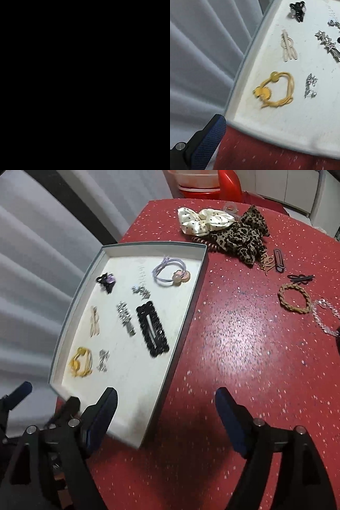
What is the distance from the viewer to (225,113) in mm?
193

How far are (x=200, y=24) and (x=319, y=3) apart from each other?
268 mm

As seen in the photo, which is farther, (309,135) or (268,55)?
(268,55)

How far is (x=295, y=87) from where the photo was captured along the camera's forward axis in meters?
0.204

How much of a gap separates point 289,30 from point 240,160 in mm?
229

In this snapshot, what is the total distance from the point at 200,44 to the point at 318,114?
12.67 inches

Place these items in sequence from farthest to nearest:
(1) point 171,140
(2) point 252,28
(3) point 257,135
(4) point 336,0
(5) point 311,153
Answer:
(2) point 252,28 → (1) point 171,140 → (4) point 336,0 → (3) point 257,135 → (5) point 311,153

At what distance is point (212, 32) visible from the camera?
13.68 inches

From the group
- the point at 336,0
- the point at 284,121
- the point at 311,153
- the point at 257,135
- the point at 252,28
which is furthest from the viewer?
the point at 252,28

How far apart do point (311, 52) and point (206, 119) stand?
0.456 meters

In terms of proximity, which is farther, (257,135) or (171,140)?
(171,140)

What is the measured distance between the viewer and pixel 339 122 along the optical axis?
0.568 feet

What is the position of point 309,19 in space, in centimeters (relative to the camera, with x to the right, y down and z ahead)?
(9.5, -11.8, 22.9)

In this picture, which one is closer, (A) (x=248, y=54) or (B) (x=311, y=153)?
(B) (x=311, y=153)

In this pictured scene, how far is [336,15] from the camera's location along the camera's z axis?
0.216 metres

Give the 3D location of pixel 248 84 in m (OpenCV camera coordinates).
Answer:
(-0.011, -0.001, 0.227)

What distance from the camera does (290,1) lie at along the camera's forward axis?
0.832ft

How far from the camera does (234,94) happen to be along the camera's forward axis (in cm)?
20.1

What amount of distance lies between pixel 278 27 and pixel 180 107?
0.315m

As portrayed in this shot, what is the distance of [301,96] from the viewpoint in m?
0.198

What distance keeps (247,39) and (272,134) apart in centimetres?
39.8

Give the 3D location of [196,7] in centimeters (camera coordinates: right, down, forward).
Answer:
(-13.6, -16.0, 26.5)

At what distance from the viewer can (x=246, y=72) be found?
219 millimetres
